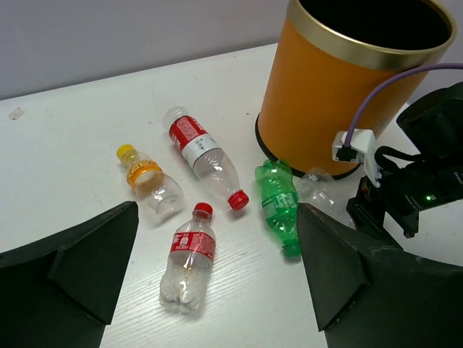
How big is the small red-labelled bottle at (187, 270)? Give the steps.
Physical span ≈ 15.4 cm
Opposite edges: (177, 307), (206, 203)
Apparent span = √((206 − 177)² + (307 − 203)²) = 108 px
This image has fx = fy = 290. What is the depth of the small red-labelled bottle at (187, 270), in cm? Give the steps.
Depth = focal length × physical span / apparent span = 290 × 15.4 / 108 = 41.4 cm
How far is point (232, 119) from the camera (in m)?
0.61
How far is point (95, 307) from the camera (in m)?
0.10
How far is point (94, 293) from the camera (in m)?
0.10
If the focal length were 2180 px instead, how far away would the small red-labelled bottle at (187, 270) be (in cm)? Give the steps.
Depth = focal length × physical span / apparent span = 2180 × 15.4 / 108 = 310.9 cm
